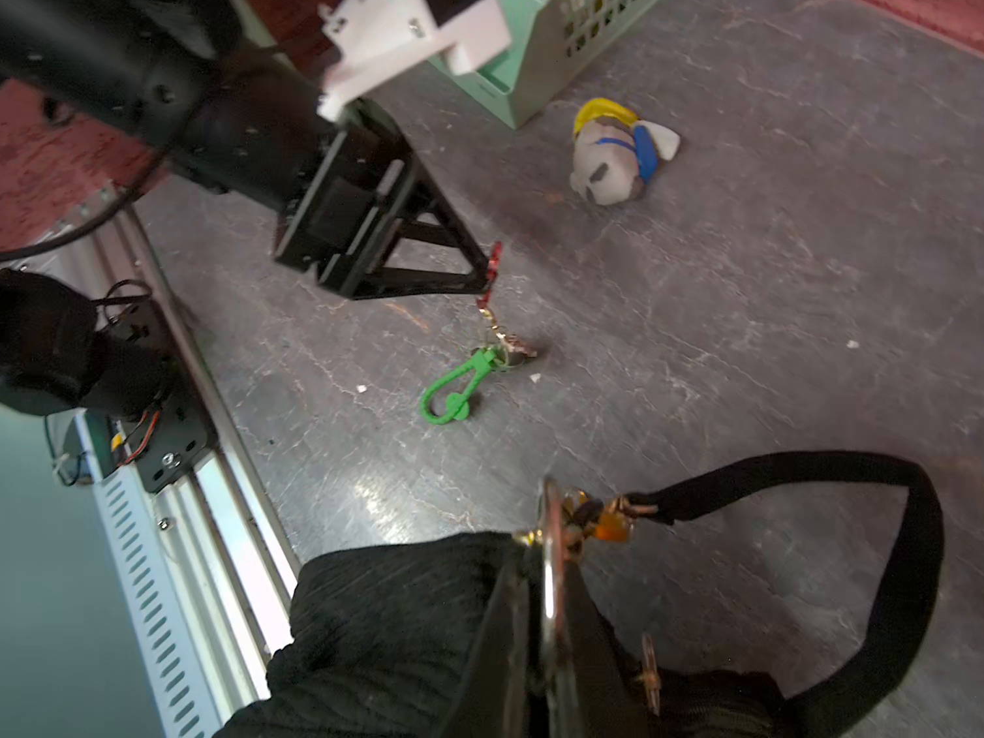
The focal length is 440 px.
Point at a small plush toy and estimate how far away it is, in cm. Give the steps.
Pixel: (623, 146)
Edges: (593, 202), (635, 115)
Span in pixels = √((635 − 593)² + (202 − 115)²) = 97 px
Actual span ≈ 8.5 cm
Distance from the camera = focal length × actual span ÷ span in pixels = 440 × 8.5 ÷ 97 = 38.6 cm
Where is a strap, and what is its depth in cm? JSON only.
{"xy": [836, 703], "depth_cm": 26.1}
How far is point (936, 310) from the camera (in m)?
0.33
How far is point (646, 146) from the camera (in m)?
0.38
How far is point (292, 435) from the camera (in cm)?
39.1
